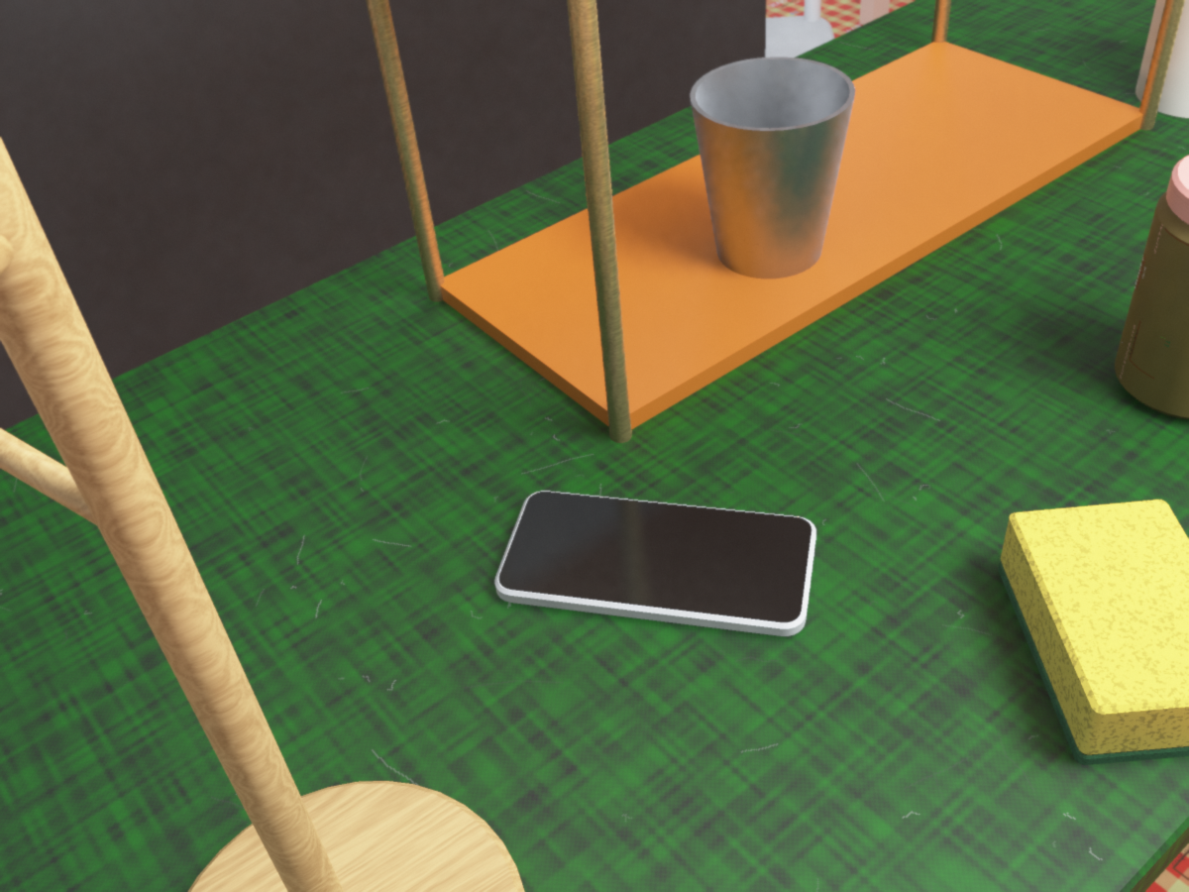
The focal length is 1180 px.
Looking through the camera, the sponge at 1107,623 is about 459 mm away.
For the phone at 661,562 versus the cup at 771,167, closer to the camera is the phone.
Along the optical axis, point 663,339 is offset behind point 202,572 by 90 mm.
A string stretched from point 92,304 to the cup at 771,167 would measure 670 mm.
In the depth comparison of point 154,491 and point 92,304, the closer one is point 154,491.
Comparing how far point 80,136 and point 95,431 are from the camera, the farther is point 80,136.
